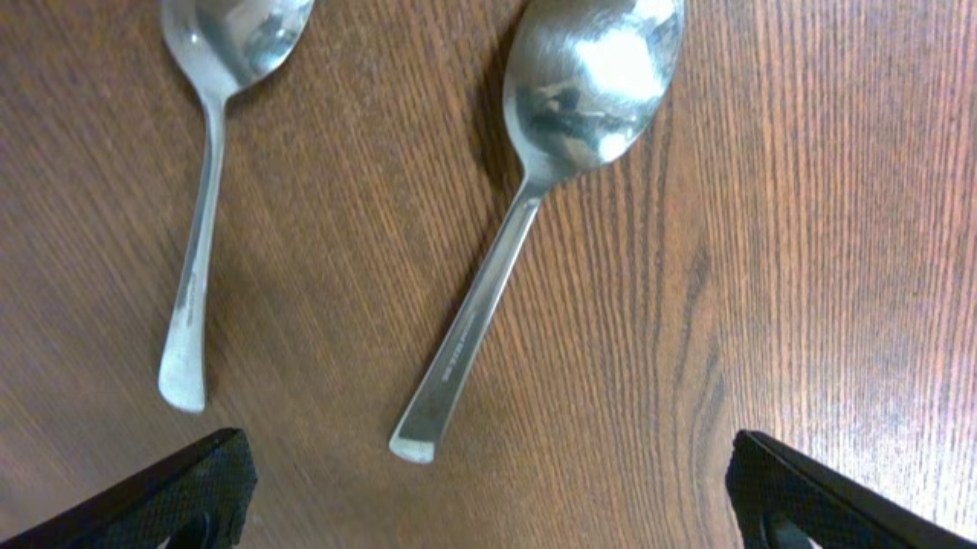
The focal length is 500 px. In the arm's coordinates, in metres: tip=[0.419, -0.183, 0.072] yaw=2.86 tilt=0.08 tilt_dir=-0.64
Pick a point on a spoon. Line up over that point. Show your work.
Spoon: at (596, 46)
Spot straight below the gripper: (503, 287)
Error right in the image ≈ 0.022 m
Error up in the image ≈ 0.073 m
Image right, in the arm's axes = (cos(yaw), sin(yaw)) = (cos(2.86), sin(2.86)) = (-0.961, 0.278)
Image up, in the arm's axes = (-sin(yaw), cos(yaw)) = (-0.278, -0.961)
Move = error right · image right + error up · image up = 0.022 · (-0.961, 0.278) + 0.073 · (-0.278, -0.961) = (-0.041, -0.064) m
Target = tip + move = (0.419, -0.183) + (-0.041, -0.064) = (0.378, -0.247) m
Distance to move = √((-0.041)² + (-0.064)²) = 0.076 m
Already lined up (within 0.02 m)? 0.076 ≥ 0.02, so no
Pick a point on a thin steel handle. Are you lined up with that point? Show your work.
Thin steel handle: at (415, 441)
Spot straight below the gripper: (503, 287)
Error right in the image ≈ -0.033 m
Error up in the image ≈ -0.068 m
Image right, in the arm's axes = (cos(yaw), sin(yaw)) = (cos(2.86), sin(2.86)) = (-0.961, 0.278)
Image up, in the arm's axes = (-sin(yaw), cos(yaw)) = (-0.278, -0.961)
Move = error right · image right + error up · image up = -0.033 · (-0.961, 0.278) + (-0.068) · (-0.278, -0.961) = (0.051, 0.056) m
Target = tip + move = (0.419, -0.183) + (0.051, 0.056) = (0.470, -0.127) m
Distance to move = √(0.051² + 0.056²) = 0.076 m
Lined up (within 0.02 m)? 0.076 ≥ 0.02, so no
